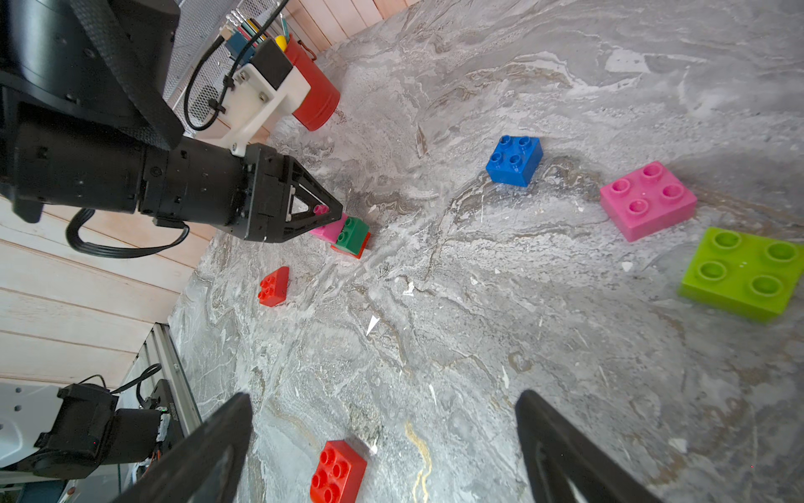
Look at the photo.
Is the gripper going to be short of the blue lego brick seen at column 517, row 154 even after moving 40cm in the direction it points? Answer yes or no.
No.
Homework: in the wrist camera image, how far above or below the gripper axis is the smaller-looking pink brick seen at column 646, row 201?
Target offset 3.7cm up.
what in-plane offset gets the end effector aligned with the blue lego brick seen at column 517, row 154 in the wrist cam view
Translate 10.6cm to the right and 4.9cm up.
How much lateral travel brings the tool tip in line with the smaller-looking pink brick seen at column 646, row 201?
Best guess: 15.2cm to the right.
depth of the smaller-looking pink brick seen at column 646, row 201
Maybe 16.5cm.
